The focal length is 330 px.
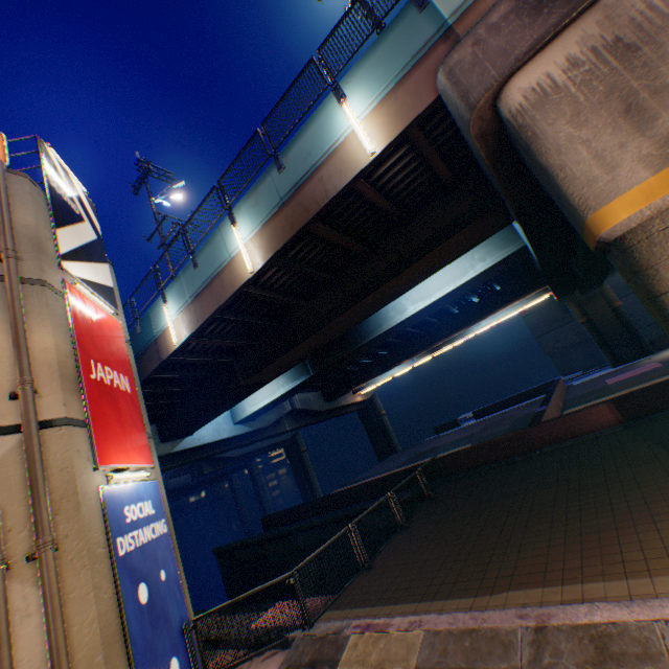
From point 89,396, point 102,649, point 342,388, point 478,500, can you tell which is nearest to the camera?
point 102,649

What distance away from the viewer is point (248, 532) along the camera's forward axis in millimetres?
77188

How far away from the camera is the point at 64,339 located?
687 centimetres

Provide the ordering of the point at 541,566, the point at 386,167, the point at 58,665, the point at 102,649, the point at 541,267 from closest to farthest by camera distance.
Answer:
the point at 58,665
the point at 102,649
the point at 541,566
the point at 386,167
the point at 541,267

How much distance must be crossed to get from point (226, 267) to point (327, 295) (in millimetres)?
3966

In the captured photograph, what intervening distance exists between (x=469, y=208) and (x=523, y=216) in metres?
1.61

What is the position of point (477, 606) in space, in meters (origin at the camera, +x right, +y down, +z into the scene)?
(2.41, 4.60, 5.64)

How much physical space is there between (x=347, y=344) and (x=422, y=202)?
980cm

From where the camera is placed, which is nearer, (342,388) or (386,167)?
(386,167)

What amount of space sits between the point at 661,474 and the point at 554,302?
39024 mm

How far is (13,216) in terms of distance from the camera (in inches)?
280

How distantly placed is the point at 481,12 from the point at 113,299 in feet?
37.9

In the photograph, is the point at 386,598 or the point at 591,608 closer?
the point at 591,608

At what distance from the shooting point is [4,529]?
488 cm

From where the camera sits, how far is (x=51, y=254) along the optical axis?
7.57 meters

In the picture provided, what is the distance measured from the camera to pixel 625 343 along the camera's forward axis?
28.1 meters

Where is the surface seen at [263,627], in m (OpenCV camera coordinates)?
(-1.73, 7.18, 8.20)

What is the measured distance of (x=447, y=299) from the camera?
17109 mm

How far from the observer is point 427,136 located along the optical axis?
874 centimetres

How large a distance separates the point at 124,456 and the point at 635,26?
11.9 metres

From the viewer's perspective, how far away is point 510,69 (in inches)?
226

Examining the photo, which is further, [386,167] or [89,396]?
[386,167]

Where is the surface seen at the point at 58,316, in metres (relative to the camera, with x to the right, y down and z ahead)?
(-5.74, -0.38, 6.94)
